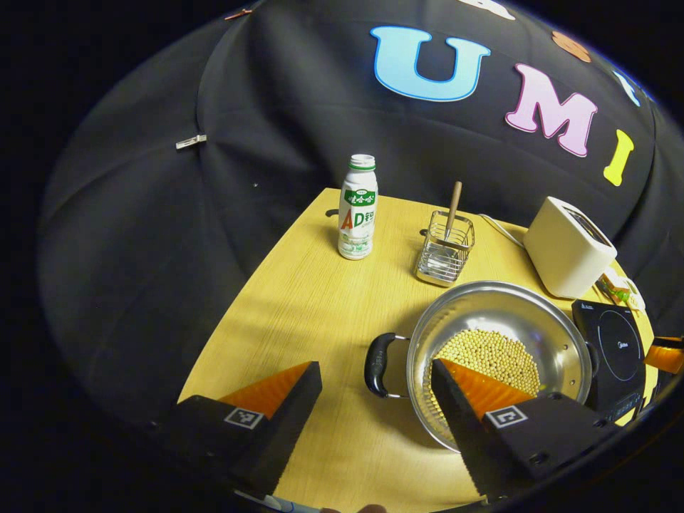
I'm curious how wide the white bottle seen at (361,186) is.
around 5.7 cm
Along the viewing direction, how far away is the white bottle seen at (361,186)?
around 32.3 cm
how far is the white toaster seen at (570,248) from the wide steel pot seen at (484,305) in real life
around 25.6 cm
